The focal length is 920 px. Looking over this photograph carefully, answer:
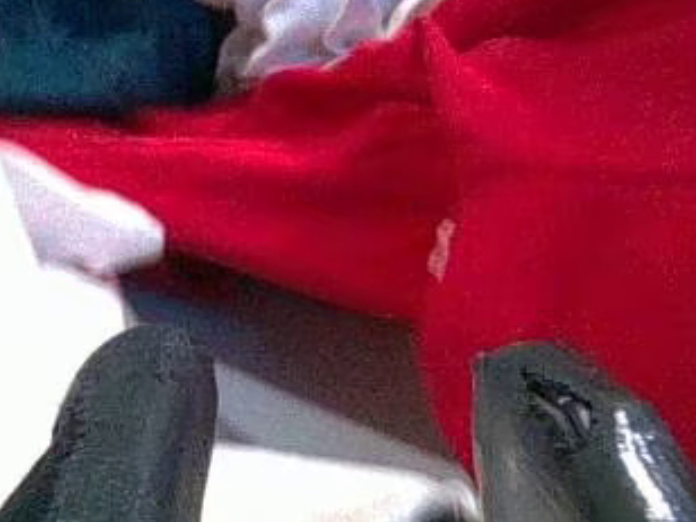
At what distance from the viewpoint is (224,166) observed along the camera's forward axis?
348 millimetres

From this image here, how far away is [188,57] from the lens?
41.7cm

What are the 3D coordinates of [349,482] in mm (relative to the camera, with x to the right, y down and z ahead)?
(0, 51, 211)

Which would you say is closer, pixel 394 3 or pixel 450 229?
pixel 450 229

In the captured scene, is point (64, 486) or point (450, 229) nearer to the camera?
point (64, 486)

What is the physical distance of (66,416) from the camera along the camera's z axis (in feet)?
0.245

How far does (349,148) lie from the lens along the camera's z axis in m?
0.334

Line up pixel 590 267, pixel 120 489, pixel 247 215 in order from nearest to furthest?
pixel 120 489, pixel 590 267, pixel 247 215

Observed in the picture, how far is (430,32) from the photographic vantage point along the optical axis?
1.089ft

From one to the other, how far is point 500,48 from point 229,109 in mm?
134

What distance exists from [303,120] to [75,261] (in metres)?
0.122

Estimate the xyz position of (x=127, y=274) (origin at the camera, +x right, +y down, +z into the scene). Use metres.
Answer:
(-0.083, 0.005, 0.340)

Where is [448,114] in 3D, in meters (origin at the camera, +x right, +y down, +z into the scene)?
(0.031, -0.045, 0.291)

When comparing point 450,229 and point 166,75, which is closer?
point 450,229

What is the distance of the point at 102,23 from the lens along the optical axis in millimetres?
389

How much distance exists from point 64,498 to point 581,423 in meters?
0.041

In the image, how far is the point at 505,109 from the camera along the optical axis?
285 mm

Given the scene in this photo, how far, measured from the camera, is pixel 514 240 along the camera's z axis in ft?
0.872

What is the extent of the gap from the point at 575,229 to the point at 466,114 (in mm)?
55

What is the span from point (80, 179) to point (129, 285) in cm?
5.5

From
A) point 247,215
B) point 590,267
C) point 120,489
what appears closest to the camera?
point 120,489

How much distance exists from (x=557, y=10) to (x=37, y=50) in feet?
0.669

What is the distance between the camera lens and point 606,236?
246 millimetres
